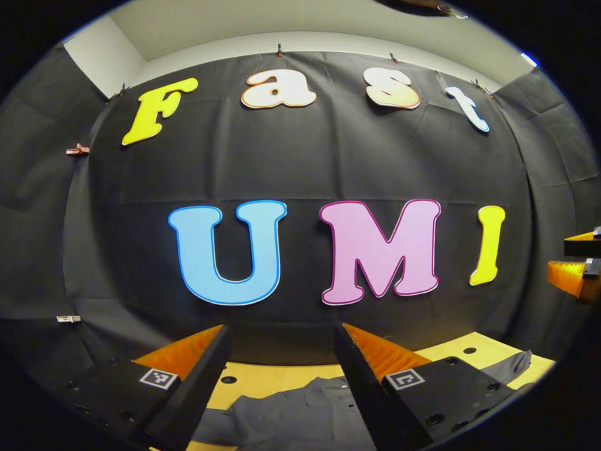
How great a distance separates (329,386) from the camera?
1.510ft

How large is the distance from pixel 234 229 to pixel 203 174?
0.201 meters

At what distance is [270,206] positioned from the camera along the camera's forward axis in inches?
21.54

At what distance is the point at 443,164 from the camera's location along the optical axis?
55.0 cm

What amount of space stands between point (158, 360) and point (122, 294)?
2.397 feet

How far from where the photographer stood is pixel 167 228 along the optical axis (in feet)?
1.743

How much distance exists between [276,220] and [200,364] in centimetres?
47.7

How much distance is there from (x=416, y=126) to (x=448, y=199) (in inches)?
11.03

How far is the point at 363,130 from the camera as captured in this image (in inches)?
22.41

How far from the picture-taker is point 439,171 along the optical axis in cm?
54.9

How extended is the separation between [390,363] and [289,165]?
1.811 feet

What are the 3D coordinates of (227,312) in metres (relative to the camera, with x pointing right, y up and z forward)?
(-0.206, -0.282, 0.549)

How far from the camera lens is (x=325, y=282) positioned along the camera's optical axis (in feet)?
1.793

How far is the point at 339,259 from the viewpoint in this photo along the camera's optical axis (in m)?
0.535

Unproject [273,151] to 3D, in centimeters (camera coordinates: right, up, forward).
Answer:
(-7.2, 23.4, 56.2)

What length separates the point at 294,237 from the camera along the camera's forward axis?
0.550 metres

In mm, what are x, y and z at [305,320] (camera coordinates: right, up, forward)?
(17, -303, 553)

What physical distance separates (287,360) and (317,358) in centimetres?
10.0
